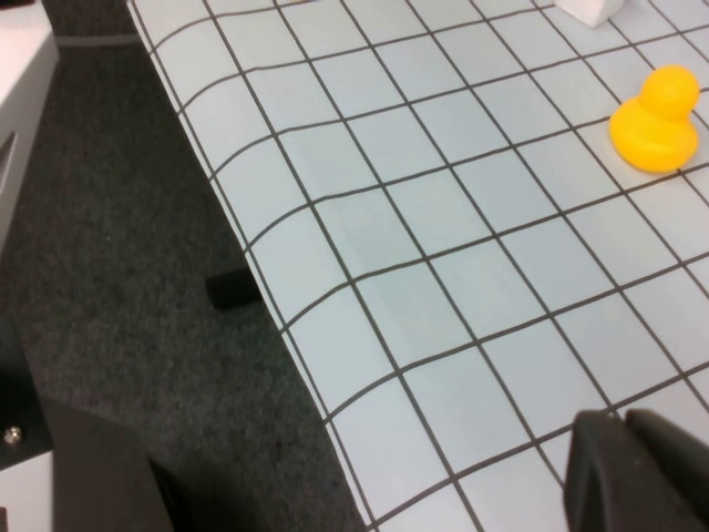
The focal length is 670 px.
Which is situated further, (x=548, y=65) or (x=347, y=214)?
(x=548, y=65)

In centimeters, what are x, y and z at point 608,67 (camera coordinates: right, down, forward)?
(15.8, -12.5, 40.7)

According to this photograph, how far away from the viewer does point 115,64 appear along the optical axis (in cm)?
127.3

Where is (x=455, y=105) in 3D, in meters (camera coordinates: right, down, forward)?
(0.062, -0.094, 0.376)

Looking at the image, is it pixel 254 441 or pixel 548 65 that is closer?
pixel 548 65

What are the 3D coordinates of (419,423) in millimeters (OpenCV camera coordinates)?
(30, 62, 277)

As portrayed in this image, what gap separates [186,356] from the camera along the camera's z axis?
0.988 m

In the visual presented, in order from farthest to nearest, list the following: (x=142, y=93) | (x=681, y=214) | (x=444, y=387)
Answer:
(x=142, y=93) → (x=681, y=214) → (x=444, y=387)

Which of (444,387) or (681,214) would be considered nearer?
(444,387)

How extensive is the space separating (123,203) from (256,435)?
457 millimetres

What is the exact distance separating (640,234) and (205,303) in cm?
78.8

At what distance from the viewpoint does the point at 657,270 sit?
331 mm

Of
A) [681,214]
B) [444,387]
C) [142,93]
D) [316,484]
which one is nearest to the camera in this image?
[444,387]

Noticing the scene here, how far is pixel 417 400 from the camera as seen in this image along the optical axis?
282 mm

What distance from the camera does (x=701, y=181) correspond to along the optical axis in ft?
1.199

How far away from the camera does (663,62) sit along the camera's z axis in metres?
0.415

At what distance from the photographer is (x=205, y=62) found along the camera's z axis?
1.216 feet

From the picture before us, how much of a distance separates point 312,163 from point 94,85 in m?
1.044

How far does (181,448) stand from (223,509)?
0.102 meters

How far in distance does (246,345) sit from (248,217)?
0.707 meters

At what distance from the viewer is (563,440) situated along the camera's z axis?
0.280 metres

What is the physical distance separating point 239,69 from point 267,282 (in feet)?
0.448

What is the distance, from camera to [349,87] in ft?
1.228
